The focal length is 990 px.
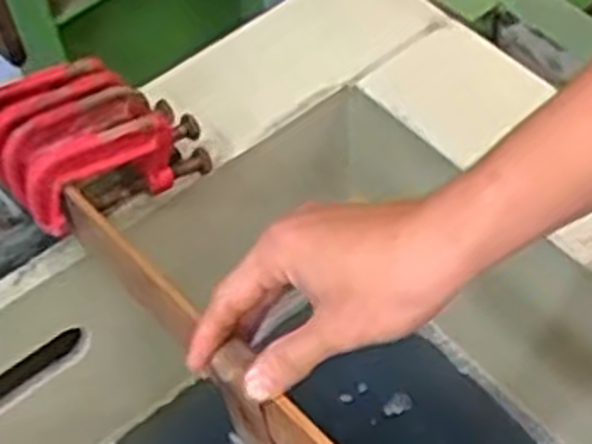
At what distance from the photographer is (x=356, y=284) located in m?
0.432

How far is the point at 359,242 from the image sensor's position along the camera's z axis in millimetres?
432

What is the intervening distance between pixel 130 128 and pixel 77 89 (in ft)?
0.140

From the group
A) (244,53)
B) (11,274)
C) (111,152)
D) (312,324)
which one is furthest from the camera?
(244,53)

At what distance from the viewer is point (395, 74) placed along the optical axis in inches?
30.21

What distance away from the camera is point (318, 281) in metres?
0.441

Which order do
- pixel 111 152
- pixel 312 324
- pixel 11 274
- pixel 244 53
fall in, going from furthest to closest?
pixel 244 53 → pixel 11 274 → pixel 111 152 → pixel 312 324

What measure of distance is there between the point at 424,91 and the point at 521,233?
1.208 feet

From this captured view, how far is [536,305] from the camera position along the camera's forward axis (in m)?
0.730

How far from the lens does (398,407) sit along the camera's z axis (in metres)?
0.831

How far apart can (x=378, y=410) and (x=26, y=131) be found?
40.4 cm

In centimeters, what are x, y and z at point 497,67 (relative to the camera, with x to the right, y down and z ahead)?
(15.6, -11.8, 77.7)

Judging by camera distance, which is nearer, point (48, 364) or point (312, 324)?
point (312, 324)

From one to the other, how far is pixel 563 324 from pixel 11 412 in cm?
41.6

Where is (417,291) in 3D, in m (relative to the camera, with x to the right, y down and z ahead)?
(0.052, 0.030, 0.424)

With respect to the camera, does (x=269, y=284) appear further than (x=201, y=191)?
No

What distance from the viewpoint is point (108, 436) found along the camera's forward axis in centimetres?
81.9

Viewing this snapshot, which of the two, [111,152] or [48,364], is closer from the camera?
[111,152]

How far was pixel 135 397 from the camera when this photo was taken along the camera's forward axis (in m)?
0.818

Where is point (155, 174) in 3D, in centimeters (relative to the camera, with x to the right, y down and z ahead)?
(-8.5, -2.8, 60.7)

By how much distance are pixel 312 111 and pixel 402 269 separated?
0.341 metres

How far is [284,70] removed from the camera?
768mm

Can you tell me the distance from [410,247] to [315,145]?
0.339 metres
